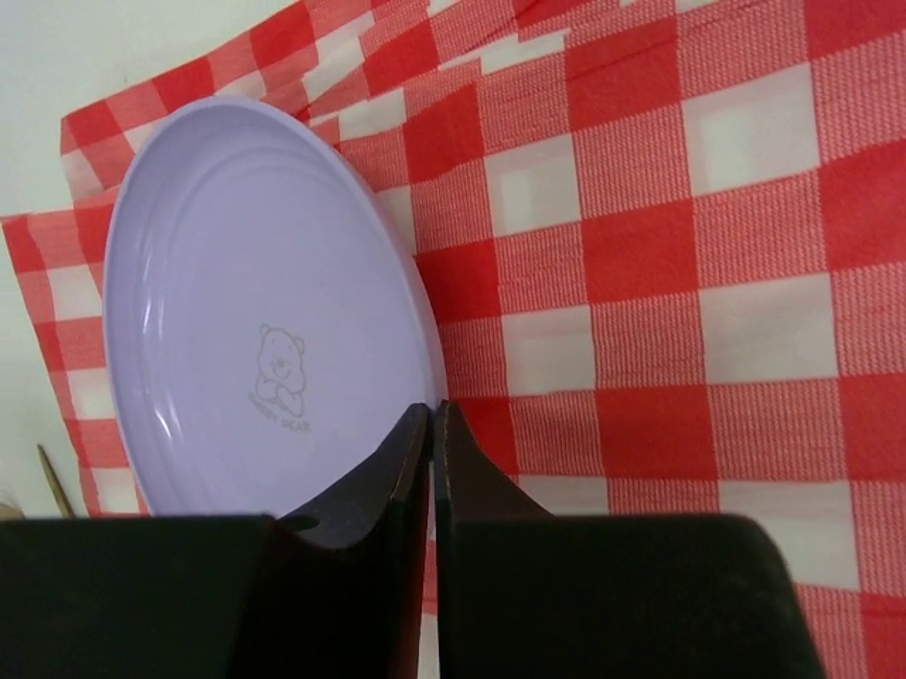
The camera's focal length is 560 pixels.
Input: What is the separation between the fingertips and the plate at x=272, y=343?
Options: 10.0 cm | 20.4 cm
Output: 10.0 cm
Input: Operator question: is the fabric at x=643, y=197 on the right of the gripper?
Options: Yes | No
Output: Yes
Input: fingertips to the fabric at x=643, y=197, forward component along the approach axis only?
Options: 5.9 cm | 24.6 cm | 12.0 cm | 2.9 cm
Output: 5.9 cm
